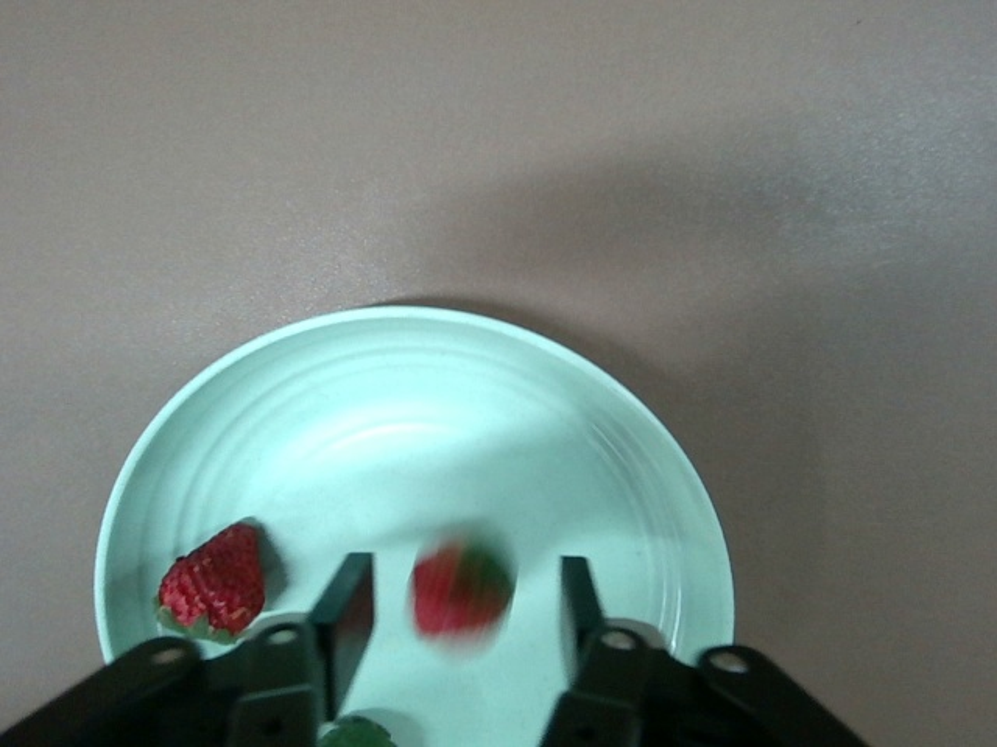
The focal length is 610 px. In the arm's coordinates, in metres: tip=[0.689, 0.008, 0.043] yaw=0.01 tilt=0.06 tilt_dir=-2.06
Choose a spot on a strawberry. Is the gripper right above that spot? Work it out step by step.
Strawberry: at (209, 598)
Going straight down, the gripper lands at: (473, 563)
Offset right in the image ≈ -0.080 m
Offset up in the image ≈ -0.006 m
Image right, in the arm's axes = (cos(yaw), sin(yaw)) = (cos(0.01), sin(0.01)) = (1.000, 0.010)
Image up, in the arm's axes = (-sin(yaw), cos(yaw)) = (-0.010, 1.000)
Move = offset right × image right + offset up × image up = -0.080 × (1.000, 0.010) + (-0.006) × (-0.010, 1.000) = (-0.080, -0.007) m
Goal = tip + move = (0.689, 0.008) + (-0.080, -0.007) = (0.609, 0.001) m
Length of the move = √((-0.080)² + (-0.007)²) = 0.080 m
Lined up (within 0.02 m)? 0.080 ≥ 0.02, so no
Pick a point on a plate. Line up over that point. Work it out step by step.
Plate: at (379, 428)
Going straight down, the gripper lands at: (473, 563)
Offset right in the image ≈ -0.031 m
Offset up in the image ≈ 0.041 m
Image right, in the arm's axes = (cos(yaw), sin(yaw)) = (cos(0.01), sin(0.01)) = (1.000, 0.010)
Image up, in the arm's axes = (-sin(yaw), cos(yaw)) = (-0.010, 1.000)
Move = offset right × image right + offset up × image up = -0.031 × (1.000, 0.010) + 0.041 × (-0.010, 1.000) = (-0.031, 0.041) m
Goal = tip + move = (0.689, 0.008) + (-0.031, 0.041) = (0.658, 0.049) m
Length of the move = √((-0.031)² + 0.041²) = 0.051 m
Lined up before the move (within 0.02 m)? 0.051 ≥ 0.02, so no
